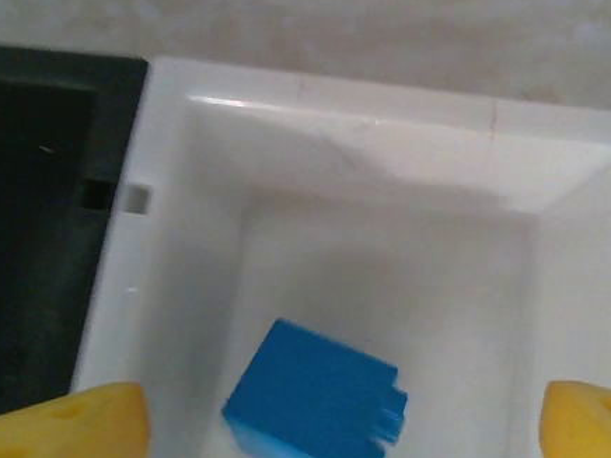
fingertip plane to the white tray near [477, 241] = 9.5 cm
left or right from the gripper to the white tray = right
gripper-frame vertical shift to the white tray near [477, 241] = 2.2 cm down
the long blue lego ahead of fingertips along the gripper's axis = 4.4 cm
